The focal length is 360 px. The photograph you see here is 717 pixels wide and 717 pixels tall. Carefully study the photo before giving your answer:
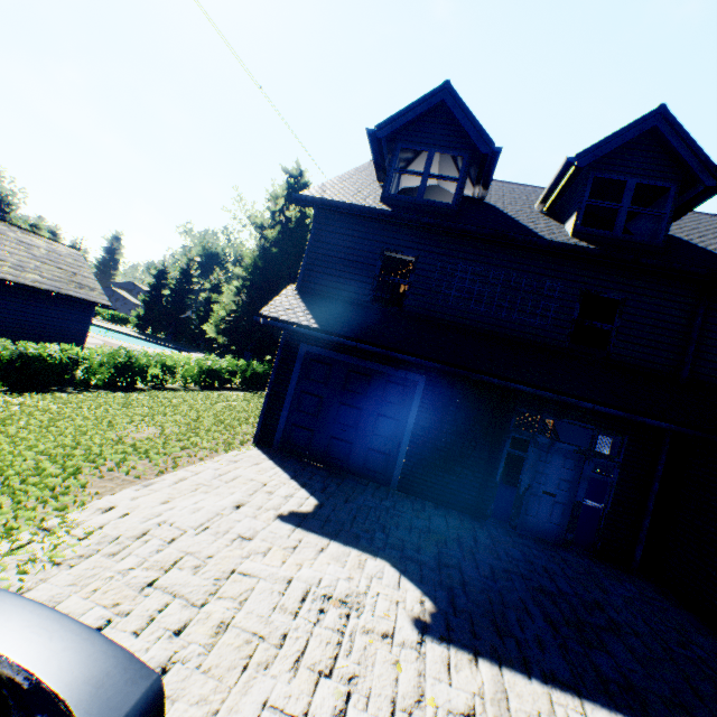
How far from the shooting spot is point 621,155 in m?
8.94

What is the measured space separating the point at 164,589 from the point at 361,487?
5251 millimetres

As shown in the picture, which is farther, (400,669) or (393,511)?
(393,511)

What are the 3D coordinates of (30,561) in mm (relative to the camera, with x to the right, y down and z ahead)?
(-3483, 2161, 3811)

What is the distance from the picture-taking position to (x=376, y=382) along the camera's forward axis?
947cm

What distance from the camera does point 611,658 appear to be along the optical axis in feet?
15.4

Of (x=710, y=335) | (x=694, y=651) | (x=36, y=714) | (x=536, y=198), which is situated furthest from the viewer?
(x=536, y=198)

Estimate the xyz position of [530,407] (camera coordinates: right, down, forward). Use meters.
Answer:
(4.18, 1.18, 8.71)

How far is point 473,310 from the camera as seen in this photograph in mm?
9109

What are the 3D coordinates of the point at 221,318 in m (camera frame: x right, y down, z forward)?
(-14.83, -4.30, 38.75)

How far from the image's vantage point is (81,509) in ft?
15.8

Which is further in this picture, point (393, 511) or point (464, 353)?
point (464, 353)

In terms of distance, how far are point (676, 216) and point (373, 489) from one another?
10.6 m

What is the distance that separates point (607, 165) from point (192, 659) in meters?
12.2

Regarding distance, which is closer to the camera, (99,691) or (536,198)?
(99,691)

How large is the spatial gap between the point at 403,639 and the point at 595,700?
2.12 metres

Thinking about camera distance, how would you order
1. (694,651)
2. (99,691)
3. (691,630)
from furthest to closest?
(691,630), (694,651), (99,691)

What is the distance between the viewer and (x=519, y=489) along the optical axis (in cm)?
866

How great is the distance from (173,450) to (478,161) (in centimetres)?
1051

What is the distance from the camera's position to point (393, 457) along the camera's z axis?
9258mm

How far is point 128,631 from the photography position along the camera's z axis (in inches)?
131

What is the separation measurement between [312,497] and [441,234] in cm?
714

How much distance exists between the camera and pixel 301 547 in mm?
5305
